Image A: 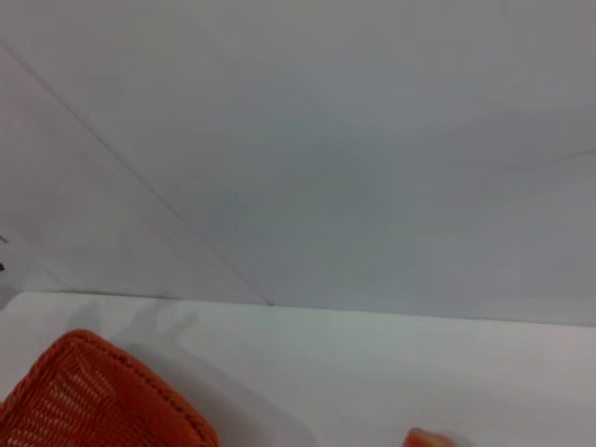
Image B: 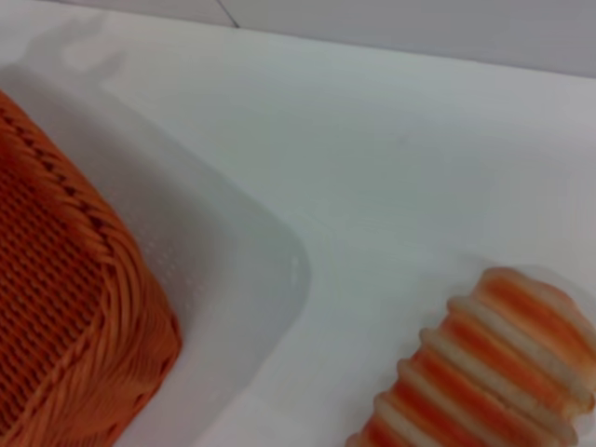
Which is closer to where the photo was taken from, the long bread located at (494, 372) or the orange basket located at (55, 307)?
long bread

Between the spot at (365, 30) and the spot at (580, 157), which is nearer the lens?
spot at (580, 157)

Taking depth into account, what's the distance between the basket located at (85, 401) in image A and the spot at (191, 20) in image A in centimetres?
43.9

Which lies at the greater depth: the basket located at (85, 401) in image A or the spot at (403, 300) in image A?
basket located at (85, 401) in image A

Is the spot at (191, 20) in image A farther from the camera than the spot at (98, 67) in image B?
No

